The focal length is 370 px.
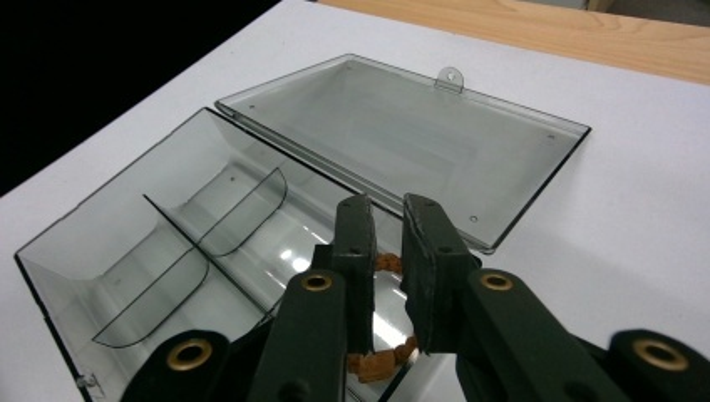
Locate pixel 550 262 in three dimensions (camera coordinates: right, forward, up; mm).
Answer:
(89, 164, -28)

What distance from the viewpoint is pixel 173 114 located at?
0.985ft

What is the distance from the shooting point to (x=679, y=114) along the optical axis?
0.196 meters

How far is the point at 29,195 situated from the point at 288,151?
0.782 ft

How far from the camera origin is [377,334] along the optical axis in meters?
0.155

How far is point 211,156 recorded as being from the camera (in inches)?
9.18

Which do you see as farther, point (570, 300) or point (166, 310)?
point (166, 310)

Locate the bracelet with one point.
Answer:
(380, 365)

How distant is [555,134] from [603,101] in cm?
4.0

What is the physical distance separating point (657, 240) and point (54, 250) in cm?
29.1

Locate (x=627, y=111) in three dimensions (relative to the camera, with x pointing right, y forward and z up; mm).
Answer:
(154, 204, 50)

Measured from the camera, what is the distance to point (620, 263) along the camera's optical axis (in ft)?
0.516

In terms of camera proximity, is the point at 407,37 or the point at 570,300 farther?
the point at 407,37

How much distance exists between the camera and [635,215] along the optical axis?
0.169m

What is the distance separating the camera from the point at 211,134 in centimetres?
22.6

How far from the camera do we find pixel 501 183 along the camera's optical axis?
19.4 cm

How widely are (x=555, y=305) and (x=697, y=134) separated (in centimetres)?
12.6
